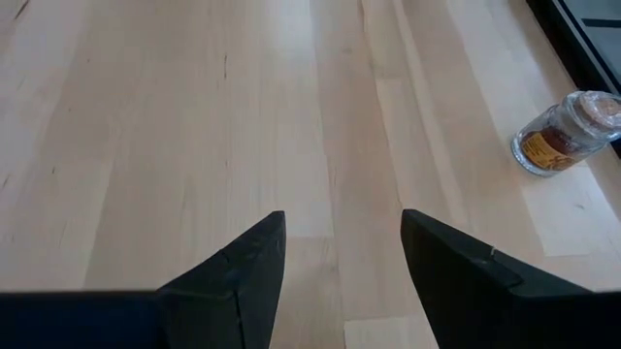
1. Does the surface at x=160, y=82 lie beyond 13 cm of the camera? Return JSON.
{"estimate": true}
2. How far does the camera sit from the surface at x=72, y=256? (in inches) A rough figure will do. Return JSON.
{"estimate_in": 7}
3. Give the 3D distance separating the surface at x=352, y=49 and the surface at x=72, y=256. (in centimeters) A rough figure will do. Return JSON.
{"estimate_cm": 25}
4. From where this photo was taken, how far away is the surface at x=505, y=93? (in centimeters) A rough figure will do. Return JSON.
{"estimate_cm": 27}
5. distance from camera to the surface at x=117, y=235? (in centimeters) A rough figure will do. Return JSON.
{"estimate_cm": 18}
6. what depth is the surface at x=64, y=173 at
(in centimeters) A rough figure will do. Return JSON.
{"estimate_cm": 20}
